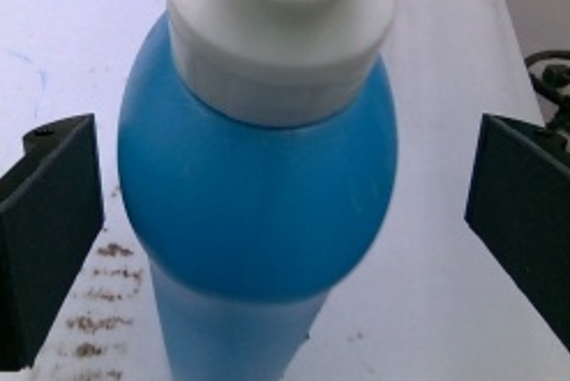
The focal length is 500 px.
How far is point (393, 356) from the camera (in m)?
0.22
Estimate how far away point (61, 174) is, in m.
0.09
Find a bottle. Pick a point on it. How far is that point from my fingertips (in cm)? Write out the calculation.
Where the fingertips would meet: pixel (285, 167), depth ≈ 11.4 cm
Bottle: pixel (257, 144), depth ≈ 7.5 cm
Ahead = object depth − fingertip depth = 7.5 − 11.4 = -3.9 cm
Right of the fingertips ≈ -0.7 cm
Down from the fingertips ≈ -0.6 cm
Total distance = √(ahead² + right² + down²) = √((-3.9)² + (-0.7)² + (-0.6)²) = 4.0 cm
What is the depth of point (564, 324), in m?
0.08
